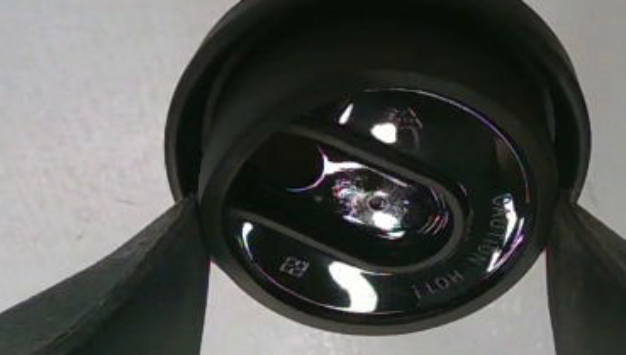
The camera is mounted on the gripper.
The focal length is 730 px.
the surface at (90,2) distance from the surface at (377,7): 13.1 centimeters
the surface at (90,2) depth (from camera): 23.3 centimeters
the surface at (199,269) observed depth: 13.7 centimeters
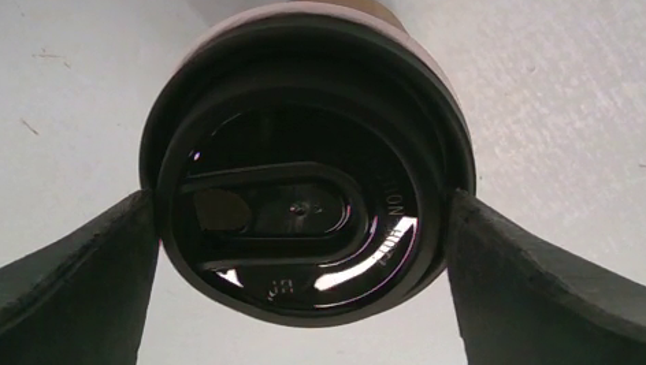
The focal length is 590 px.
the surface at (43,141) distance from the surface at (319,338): 17.2 centimeters
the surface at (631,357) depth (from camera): 6.6 centimeters
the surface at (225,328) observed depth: 32.3 centimeters
